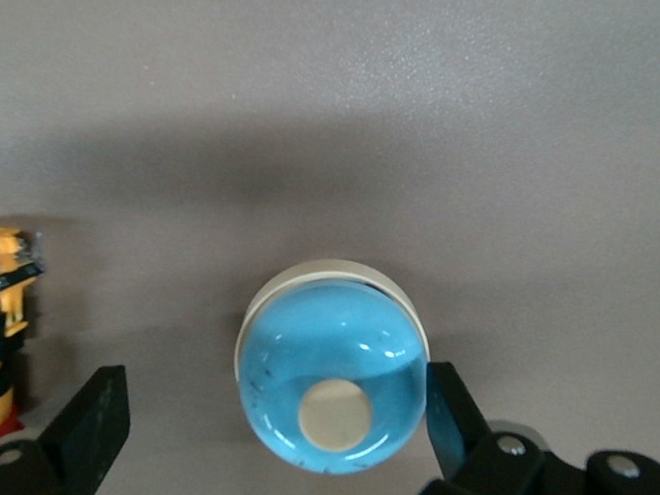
[request] how wide would u say the bell at x=333, y=384 is
Answer in millimeters.
[reply] 56 mm
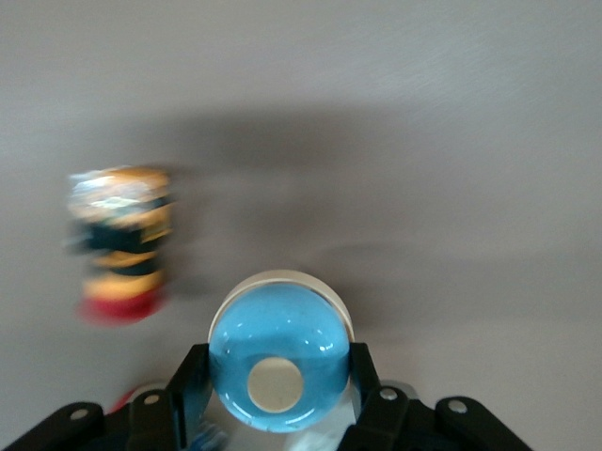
[request] how wide would u say the blue bell at x=278, y=362 is
Answer in millimeters.
[reply] 53 mm
